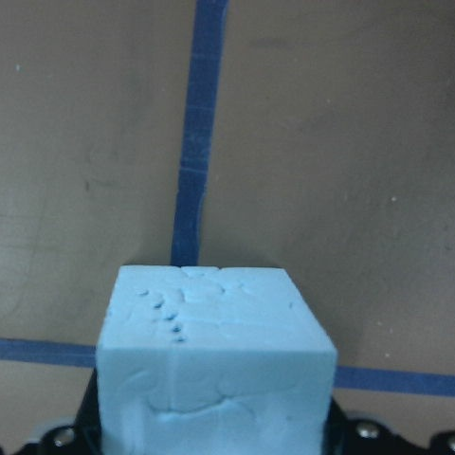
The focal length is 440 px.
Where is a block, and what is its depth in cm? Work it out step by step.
Position in the image: (217, 359)
Opposite edges: (97, 360), (335, 360)
Span in pixels = 335 − 97 = 238 px
Physical span ≈ 5.7 cm
Depth = focal length × physical span / span in pixels = 440 × 5.7 / 238 = 10.5 cm
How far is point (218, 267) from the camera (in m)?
0.16
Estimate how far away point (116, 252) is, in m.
0.16
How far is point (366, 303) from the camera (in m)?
0.17
